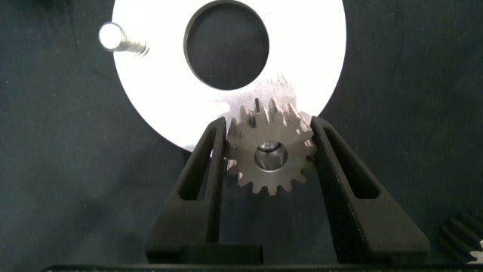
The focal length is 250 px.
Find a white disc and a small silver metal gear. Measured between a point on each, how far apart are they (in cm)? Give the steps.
White disc: at (178, 104), depth: about 15.4 cm
Small silver metal gear: at (269, 139), depth: about 10.6 cm
Difference in the image plane: about 5.6 cm
Depth difference = 15.4 - 10.6 = 4.8 cm
Straight-line distance = sqrt(difference in the image plane^2 + depth difference^2) = sqrt(5.6^2 + 4.8^2) = 7.4 cm
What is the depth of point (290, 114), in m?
0.106
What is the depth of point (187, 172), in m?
0.086
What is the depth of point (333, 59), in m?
0.141
